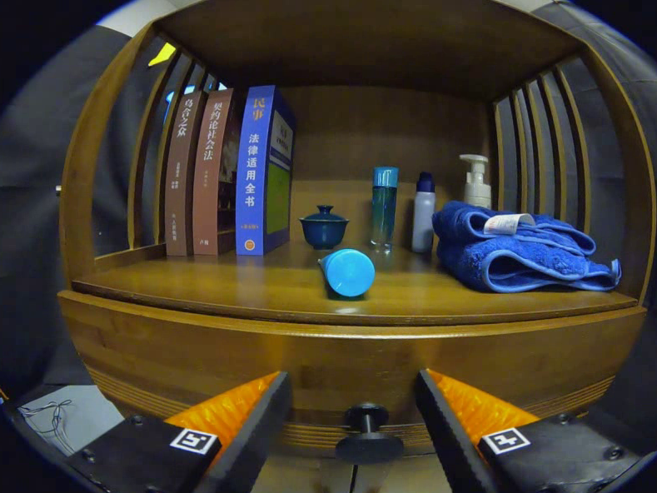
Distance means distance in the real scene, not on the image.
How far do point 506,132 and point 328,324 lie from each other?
1.677 ft

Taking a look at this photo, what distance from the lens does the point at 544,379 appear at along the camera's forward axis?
0.121m

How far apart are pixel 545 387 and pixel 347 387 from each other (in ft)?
0.481

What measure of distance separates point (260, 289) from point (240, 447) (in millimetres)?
132

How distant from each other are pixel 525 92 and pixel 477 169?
20.0 centimetres

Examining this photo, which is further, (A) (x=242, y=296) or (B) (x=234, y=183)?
(B) (x=234, y=183)

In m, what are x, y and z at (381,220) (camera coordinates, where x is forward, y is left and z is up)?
(0.392, -0.077, 0.045)

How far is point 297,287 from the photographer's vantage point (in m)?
0.195

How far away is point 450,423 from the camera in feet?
0.241

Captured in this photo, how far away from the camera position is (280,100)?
34.0 cm

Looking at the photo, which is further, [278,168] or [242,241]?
[278,168]

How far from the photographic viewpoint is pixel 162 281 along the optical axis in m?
0.194

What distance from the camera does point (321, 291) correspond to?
188 millimetres

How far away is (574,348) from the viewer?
0.118m

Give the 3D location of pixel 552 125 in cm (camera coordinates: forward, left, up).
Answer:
(24.3, -29.9, 20.7)

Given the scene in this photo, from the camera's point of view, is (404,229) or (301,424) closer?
(301,424)

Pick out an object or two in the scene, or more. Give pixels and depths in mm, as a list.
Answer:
- white bottle (424, 212): 380 mm
- countertop (249, 287): 189 mm
- pump bottle (476, 181): 368 mm
- folded blue towel (524, 250): 178 mm
- small dark lidded cup (324, 226): 369 mm
- dark round knob (367, 435): 97 mm

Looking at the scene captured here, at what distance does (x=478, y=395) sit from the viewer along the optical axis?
91 millimetres
